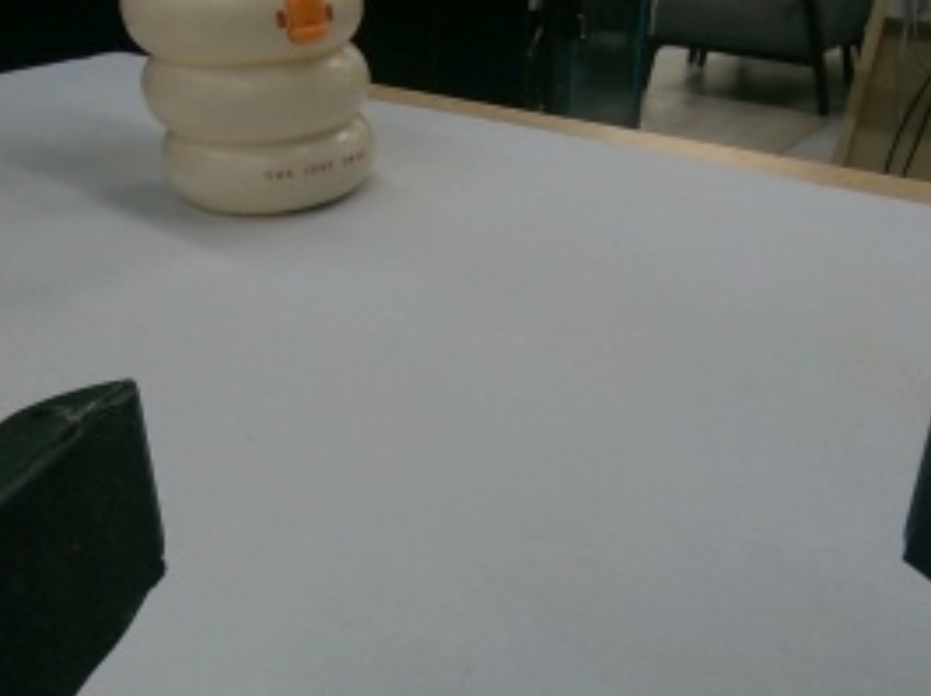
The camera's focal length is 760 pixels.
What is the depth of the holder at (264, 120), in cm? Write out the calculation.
Physical span ≈ 9.5 cm
Edge pixels: (148, 108), (362, 108)
Span in the image = 362 − 148 = 214 px
Depth = focal length × physical span / span in the image = 760 × 9.5 / 214 = 33.7 cm
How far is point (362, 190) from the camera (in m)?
0.386
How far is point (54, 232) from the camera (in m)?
0.345
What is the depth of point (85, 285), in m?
0.302
